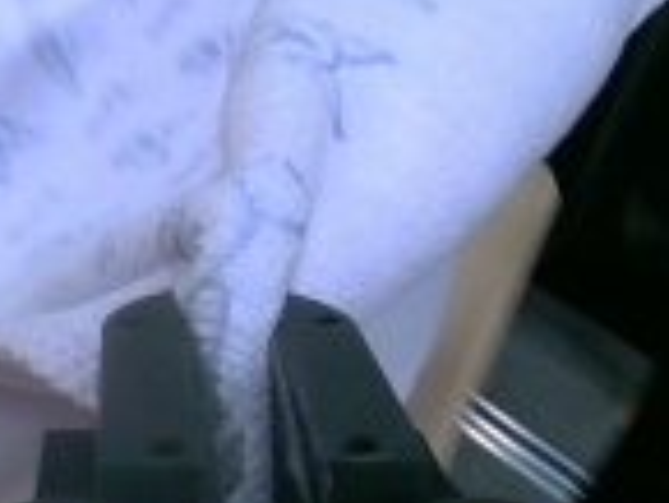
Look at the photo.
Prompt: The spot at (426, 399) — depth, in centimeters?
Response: 39.4 centimeters

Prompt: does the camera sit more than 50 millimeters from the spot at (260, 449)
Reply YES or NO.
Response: YES

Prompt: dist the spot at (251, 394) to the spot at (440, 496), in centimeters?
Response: 2.6 centimeters

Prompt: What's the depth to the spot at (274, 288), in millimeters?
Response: 114 millimeters

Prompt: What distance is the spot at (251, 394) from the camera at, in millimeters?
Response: 101 millimeters

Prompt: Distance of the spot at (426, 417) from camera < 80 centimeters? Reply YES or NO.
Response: YES

